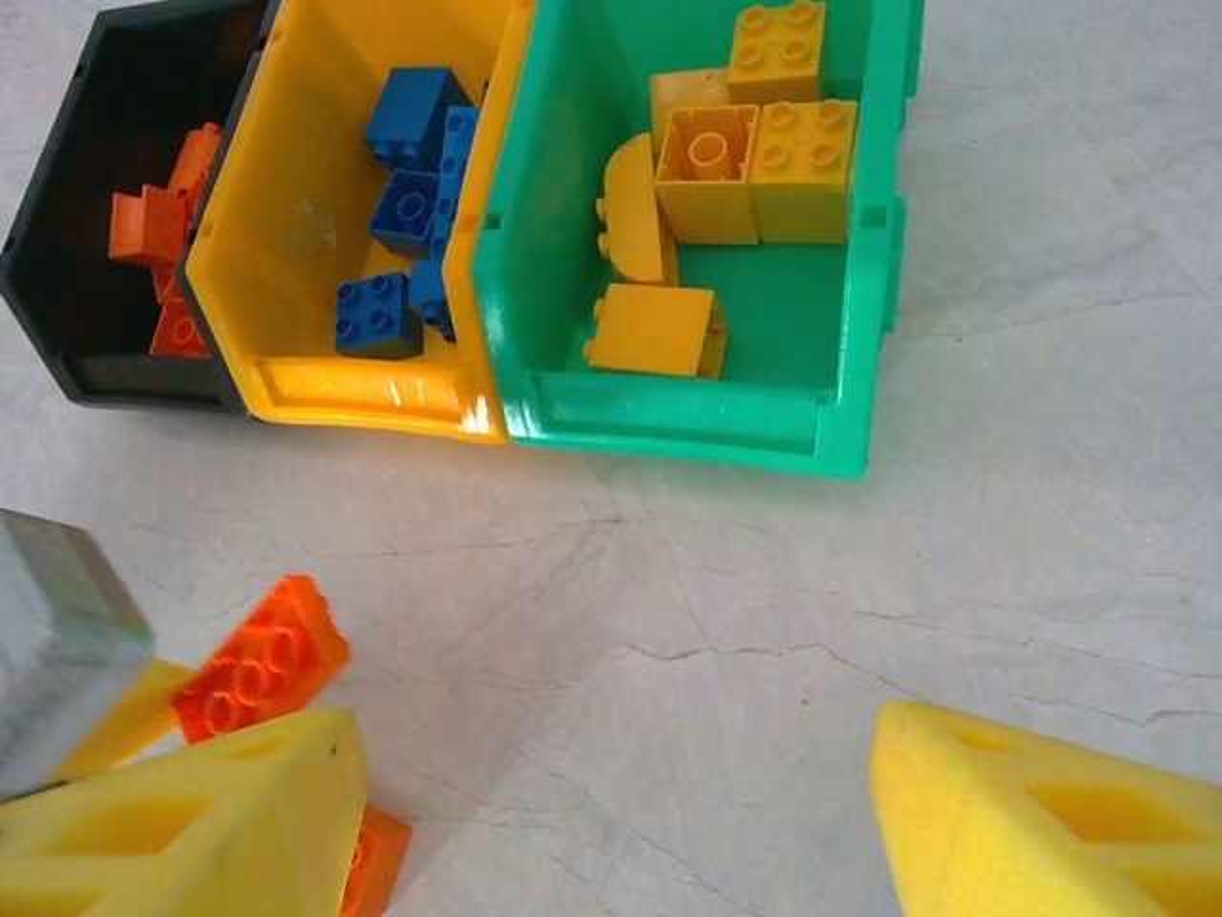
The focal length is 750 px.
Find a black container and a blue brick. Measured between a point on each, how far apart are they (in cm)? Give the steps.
Black container: pixel (167, 67), depth: about 36.0 cm
Blue brick: pixel (405, 132), depth: about 32.0 cm
Offset across the image: about 13.6 cm
Depth offset = 36.0 - 32.0 = 4.0 cm
Distance = sqrt(offset across the image^2 + depth offset^2) = sqrt(13.6^2 + 4.0^2) = 14.2 cm
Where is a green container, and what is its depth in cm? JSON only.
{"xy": [808, 306], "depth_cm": 27.3}
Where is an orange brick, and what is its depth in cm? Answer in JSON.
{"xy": [287, 654], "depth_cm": 21.7}
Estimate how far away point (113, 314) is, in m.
0.360
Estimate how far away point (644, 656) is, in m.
0.261
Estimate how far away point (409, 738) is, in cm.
28.3
